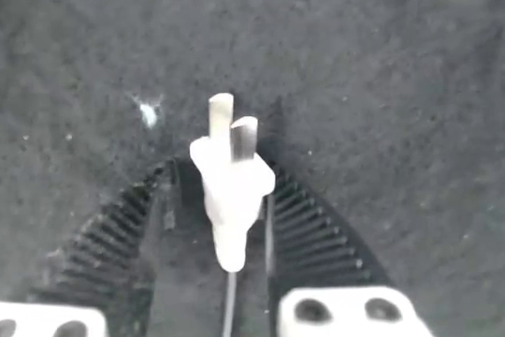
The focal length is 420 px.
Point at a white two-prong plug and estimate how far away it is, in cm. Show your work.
Location: (237, 176)
Opposite edges: (204, 189), (272, 171)
Size in the image = sqrt((272 - 204)^2 + (189 - 171)^2) = 70 px
True size ≈ 1.8 cm
Depth = focal length * true size / size in the image = 420 * 1.8 / 70 = 10.8 cm
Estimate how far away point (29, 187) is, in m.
0.120
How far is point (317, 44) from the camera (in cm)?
9.9
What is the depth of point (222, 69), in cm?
10.2
